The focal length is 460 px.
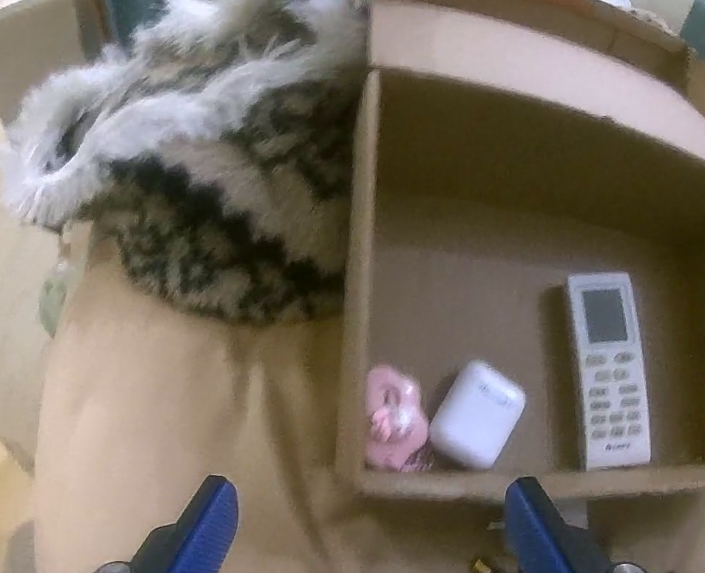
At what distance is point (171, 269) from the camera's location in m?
0.27

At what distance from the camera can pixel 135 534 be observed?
186mm

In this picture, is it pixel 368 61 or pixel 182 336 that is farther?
pixel 182 336

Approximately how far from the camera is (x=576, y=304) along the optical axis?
256 mm

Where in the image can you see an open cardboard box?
[567,483]

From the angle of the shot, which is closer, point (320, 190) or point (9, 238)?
point (320, 190)

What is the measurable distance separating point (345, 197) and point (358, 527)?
17.9 cm

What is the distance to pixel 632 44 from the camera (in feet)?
1.01

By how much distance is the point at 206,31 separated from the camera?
28.0cm

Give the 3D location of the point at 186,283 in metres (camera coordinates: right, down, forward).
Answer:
(-0.101, -0.004, 0.265)

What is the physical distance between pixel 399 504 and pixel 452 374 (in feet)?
0.26

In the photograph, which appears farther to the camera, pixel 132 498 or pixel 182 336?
pixel 182 336

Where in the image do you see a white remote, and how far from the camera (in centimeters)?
[606,366], 24.0 centimeters

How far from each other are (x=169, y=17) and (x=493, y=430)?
0.38 metres

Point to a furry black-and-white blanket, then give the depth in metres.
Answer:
[221,182], 0.241 metres

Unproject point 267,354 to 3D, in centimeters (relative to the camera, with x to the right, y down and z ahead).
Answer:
(-4.9, 3.9, 25.8)

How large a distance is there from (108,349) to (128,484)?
89 mm

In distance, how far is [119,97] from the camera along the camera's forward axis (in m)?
0.28

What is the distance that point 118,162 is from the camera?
0.799 feet

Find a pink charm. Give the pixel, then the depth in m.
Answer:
[391, 418], 0.222 m

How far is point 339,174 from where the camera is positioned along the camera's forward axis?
10.18 inches

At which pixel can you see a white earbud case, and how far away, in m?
[476,412], 0.228 m
